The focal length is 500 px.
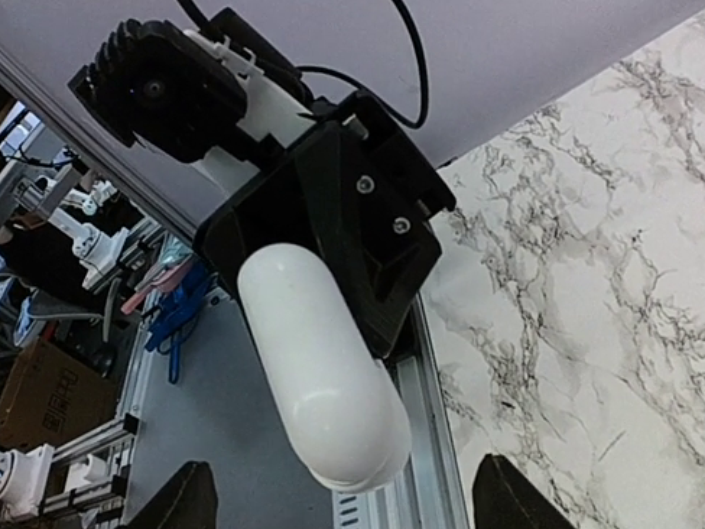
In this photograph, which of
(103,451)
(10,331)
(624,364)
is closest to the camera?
(624,364)

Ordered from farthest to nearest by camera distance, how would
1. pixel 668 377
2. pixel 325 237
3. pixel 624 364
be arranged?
pixel 624 364
pixel 668 377
pixel 325 237

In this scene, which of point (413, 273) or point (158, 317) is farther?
point (158, 317)

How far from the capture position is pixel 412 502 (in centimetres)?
38.6

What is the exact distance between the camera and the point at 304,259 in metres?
0.121

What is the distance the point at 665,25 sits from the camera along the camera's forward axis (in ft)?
1.819

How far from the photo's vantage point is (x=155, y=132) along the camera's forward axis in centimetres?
16.2

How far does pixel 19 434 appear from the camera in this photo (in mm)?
1994

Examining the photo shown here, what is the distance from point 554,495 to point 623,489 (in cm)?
5.2

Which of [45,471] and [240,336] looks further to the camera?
[45,471]

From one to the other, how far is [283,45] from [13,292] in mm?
3162

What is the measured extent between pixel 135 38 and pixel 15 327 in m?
3.418

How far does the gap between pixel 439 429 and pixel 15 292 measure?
3.342 meters

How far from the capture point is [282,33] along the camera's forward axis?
0.554m

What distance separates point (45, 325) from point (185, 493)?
3.063 metres

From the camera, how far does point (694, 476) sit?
0.857ft

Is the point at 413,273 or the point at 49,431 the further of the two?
the point at 49,431

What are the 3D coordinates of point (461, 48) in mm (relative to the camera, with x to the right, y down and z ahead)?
(139, -271, 578)

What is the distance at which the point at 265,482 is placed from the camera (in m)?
0.495

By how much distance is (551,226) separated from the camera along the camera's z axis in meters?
0.468

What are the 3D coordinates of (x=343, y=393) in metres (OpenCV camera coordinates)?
(-0.002, 0.026, 0.099)

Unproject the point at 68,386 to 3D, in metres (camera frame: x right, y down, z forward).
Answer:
(-1.554, 0.694, 2.388)

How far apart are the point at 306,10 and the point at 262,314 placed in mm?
527
